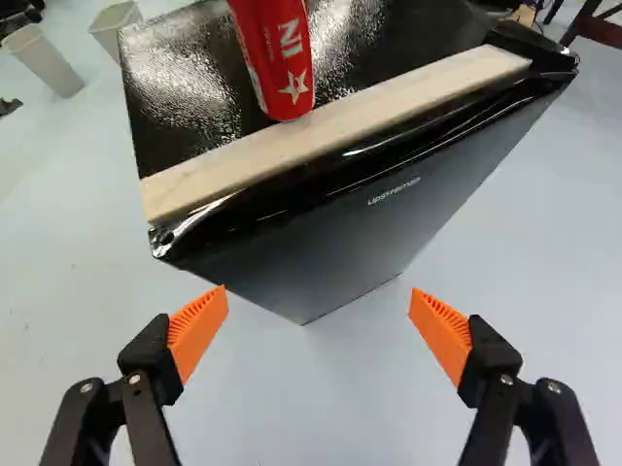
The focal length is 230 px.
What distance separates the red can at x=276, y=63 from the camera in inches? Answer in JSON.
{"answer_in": 7.6}
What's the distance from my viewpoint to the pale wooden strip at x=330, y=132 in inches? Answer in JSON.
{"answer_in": 8.9}
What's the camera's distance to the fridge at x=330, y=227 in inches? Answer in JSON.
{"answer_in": 11.0}
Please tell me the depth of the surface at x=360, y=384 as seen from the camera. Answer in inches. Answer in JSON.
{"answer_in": 32.3}
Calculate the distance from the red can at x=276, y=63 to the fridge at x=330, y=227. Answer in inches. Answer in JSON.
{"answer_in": 6.5}
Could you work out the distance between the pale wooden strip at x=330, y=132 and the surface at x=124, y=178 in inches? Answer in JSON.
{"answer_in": 61.4}
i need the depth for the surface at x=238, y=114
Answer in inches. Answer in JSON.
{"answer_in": 10.2}
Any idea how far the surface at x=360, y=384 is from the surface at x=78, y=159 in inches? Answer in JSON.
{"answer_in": 78.4}
